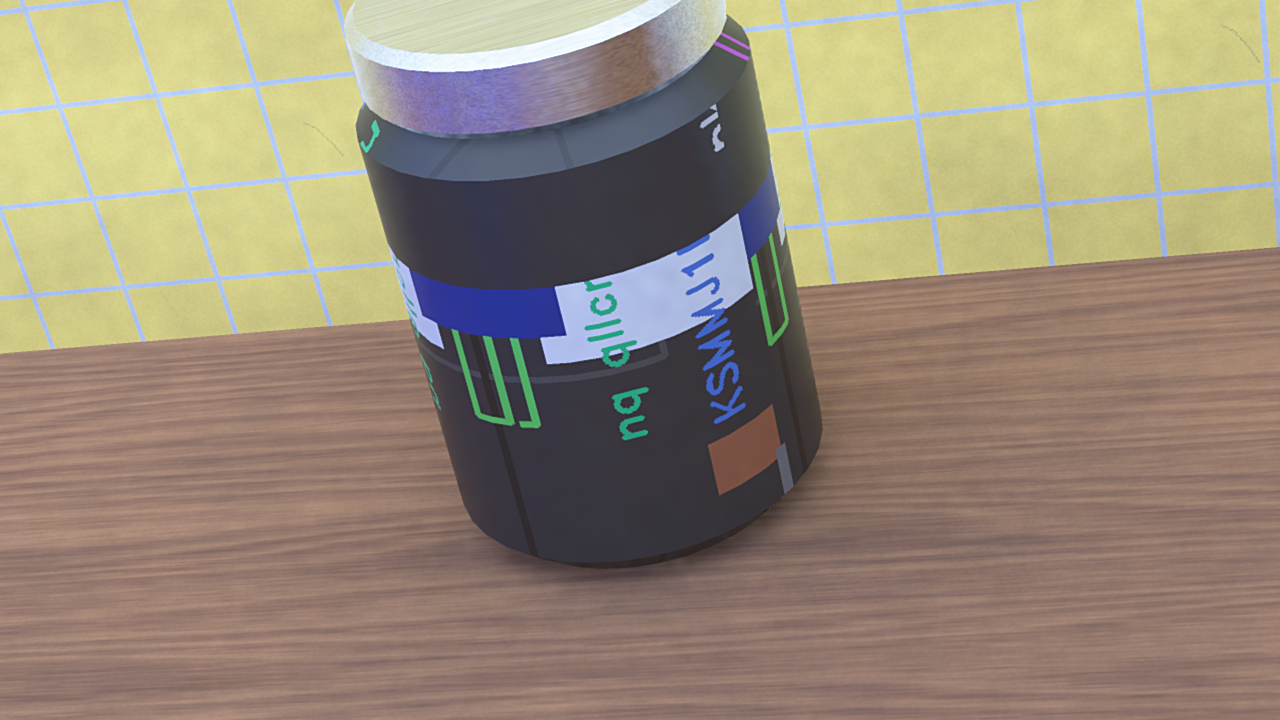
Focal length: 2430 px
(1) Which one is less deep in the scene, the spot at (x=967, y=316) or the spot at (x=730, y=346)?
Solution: The spot at (x=730, y=346)
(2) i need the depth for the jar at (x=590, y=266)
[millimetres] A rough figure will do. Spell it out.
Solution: Three hundred ninety-three millimetres
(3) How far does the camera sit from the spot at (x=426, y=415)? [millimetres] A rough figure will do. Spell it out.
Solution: Four hundred eighty-nine millimetres
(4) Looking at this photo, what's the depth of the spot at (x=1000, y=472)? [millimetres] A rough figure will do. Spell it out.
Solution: Four hundred thirty-three millimetres
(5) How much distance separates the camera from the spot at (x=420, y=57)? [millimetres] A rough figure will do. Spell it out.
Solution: Three hundred eighty-three millimetres
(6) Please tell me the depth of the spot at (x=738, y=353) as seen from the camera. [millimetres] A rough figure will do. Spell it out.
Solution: Four hundred twelve millimetres
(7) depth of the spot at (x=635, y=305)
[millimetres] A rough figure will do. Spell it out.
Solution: Three hundred ninety-eight millimetres
